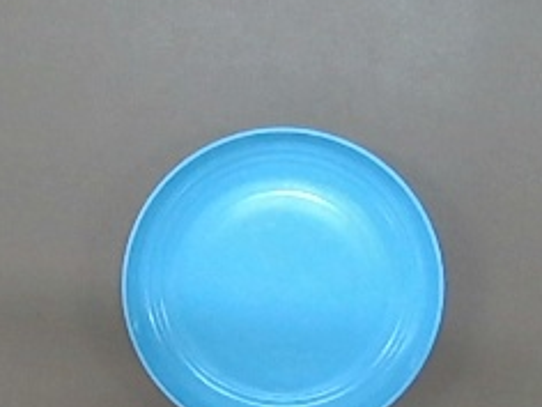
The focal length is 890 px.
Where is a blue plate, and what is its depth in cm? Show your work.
Pixel: (283, 288)
Opposite edges: (169, 399), (395, 173)
Apparent span = √((395 - 169)² + (399 - 173)²) = 320 px
Physical span ≈ 19.9 cm
Depth = focal length · physical span / apparent span = 890 · 19.9 / 320 = 55.3 cm
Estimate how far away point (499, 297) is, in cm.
56.4
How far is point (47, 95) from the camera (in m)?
0.559
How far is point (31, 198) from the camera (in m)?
0.570
